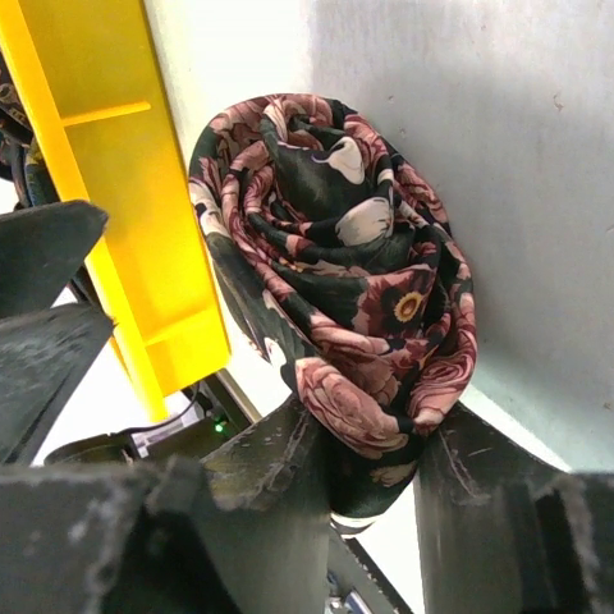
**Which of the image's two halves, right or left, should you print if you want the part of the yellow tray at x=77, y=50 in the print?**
left

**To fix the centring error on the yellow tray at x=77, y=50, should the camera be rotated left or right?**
left

